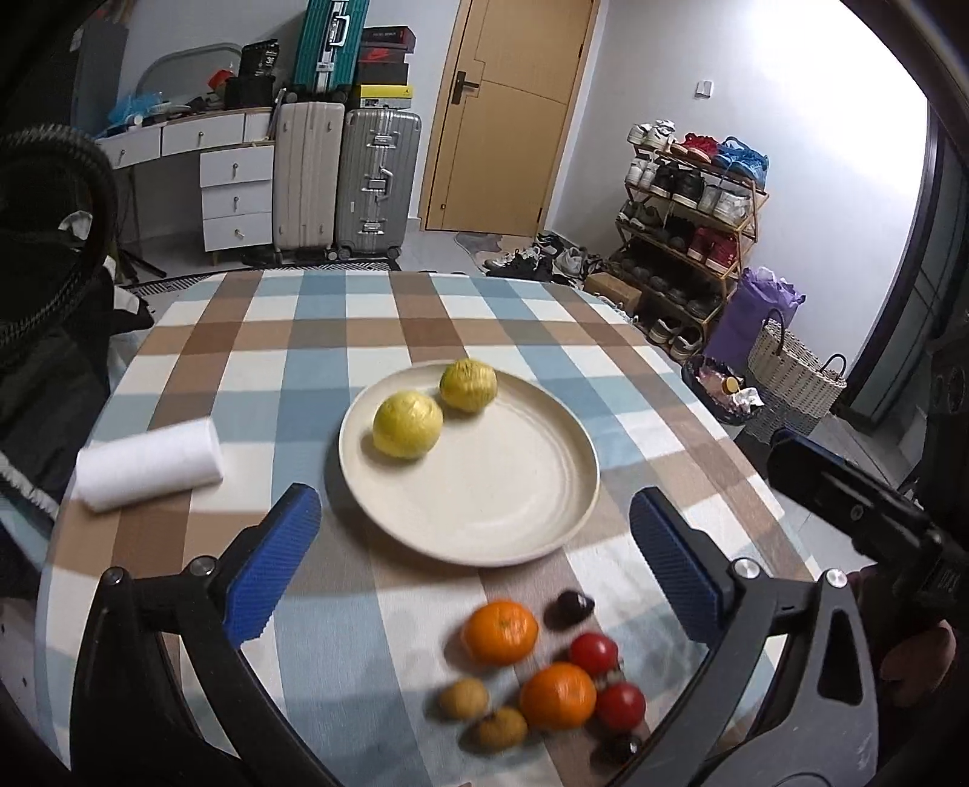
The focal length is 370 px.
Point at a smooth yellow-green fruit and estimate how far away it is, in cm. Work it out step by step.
Position in the image: (409, 422)
Edges: (393, 456), (421, 393)
Span in the image = √((421 - 393)² + (456 - 393)²) = 69 px
Physical span ≈ 5.0 cm
Depth = focal length · physical span / span in the image = 370 · 5.0 / 69 = 26.8 cm
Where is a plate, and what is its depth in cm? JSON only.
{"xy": [506, 485], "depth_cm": 27.9}
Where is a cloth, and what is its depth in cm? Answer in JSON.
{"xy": [271, 353], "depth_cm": 34.8}
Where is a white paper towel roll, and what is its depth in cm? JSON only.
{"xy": [166, 460], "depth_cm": 18.4}
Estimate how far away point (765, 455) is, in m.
0.910
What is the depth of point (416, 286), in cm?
53.3
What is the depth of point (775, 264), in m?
1.168
